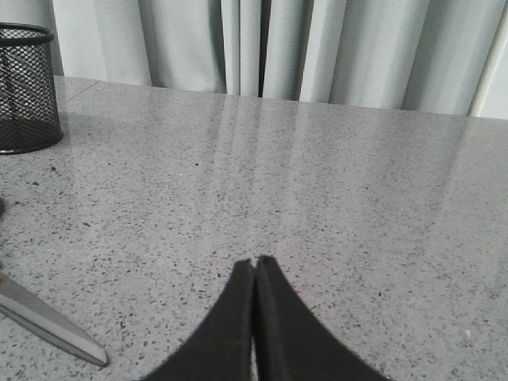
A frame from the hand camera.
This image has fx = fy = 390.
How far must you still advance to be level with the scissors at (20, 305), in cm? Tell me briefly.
Around 6.1 cm to go.

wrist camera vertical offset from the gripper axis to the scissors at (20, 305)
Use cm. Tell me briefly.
Just 5.3 cm down.

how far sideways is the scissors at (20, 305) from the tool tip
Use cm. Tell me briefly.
11.6 cm left to line up with the scissors at (20, 305).

